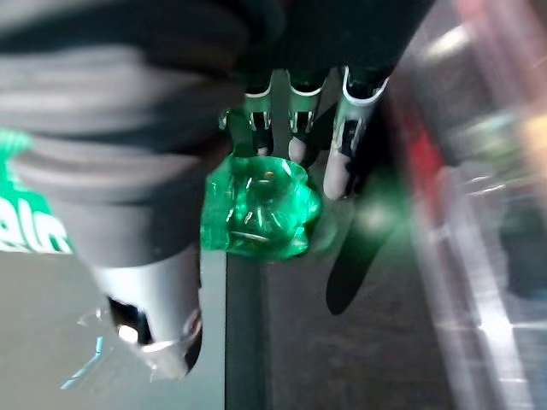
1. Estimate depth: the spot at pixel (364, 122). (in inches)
5.0 in.
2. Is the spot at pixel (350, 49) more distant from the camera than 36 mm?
Yep.
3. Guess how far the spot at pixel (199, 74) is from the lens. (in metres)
0.049 m.
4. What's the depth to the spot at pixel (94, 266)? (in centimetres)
6.7 cm.
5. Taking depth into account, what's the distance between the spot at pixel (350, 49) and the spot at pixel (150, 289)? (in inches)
3.4 in.
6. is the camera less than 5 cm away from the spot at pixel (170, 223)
Nope.
